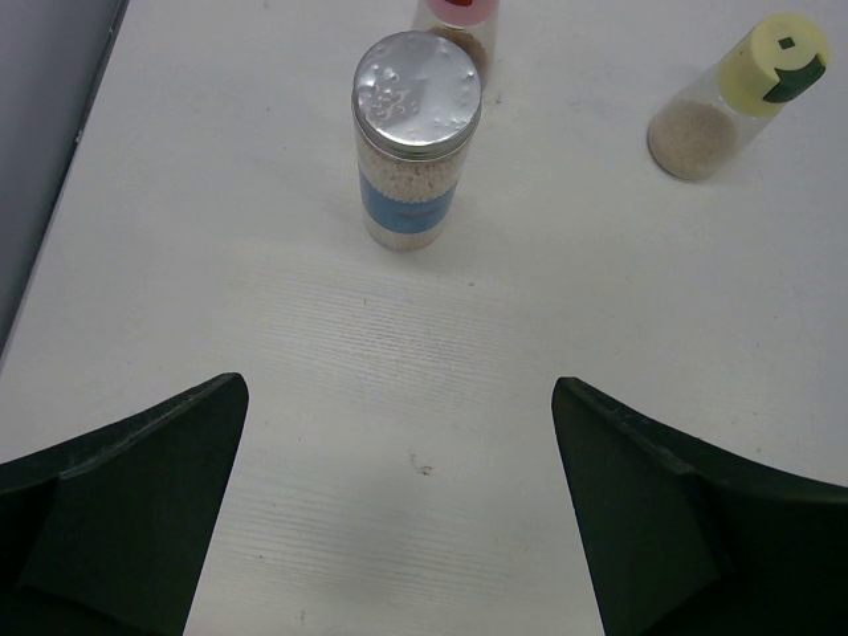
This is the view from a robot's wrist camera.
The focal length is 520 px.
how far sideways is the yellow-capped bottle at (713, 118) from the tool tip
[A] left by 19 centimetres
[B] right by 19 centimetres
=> B
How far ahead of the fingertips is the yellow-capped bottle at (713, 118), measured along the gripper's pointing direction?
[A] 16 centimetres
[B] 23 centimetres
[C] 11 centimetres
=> B
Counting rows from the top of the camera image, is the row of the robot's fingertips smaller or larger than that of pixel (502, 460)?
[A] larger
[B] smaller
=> B
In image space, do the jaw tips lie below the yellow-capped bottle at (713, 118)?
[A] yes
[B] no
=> A
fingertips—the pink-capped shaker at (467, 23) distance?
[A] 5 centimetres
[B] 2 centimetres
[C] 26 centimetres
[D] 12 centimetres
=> C
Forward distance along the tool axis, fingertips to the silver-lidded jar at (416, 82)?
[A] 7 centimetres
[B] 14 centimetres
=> B
